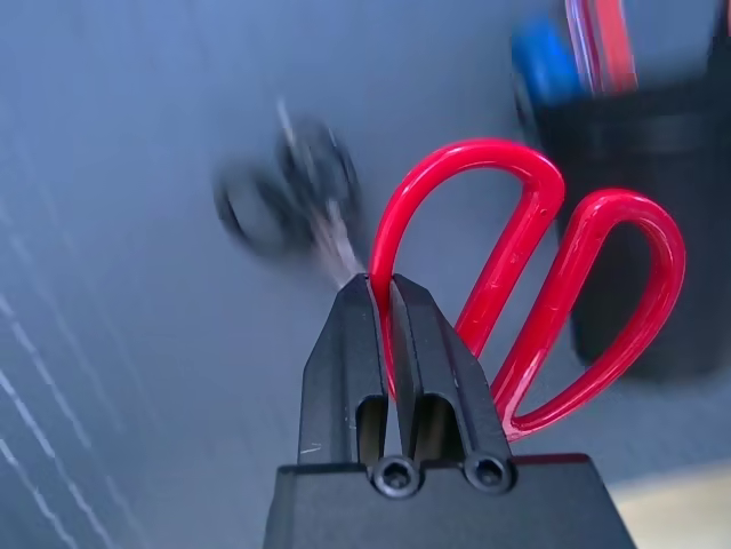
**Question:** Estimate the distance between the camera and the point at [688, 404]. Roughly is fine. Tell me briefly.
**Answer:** Looks like 12 inches.

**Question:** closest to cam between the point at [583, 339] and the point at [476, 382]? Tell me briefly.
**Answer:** That would be the point at [476, 382].

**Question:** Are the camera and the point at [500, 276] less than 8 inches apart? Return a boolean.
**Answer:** true

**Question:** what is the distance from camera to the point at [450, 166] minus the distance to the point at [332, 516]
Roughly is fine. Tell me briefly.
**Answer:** Roughly 2 inches farther from the camera.

